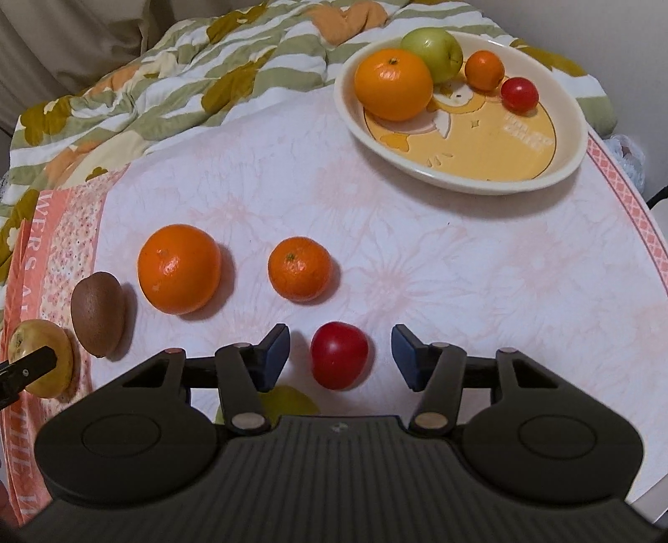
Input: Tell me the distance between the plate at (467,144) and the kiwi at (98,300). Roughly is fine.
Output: 0.29 m
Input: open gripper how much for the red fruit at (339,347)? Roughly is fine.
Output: 0.03 m
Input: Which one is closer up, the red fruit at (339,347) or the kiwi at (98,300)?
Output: the red fruit
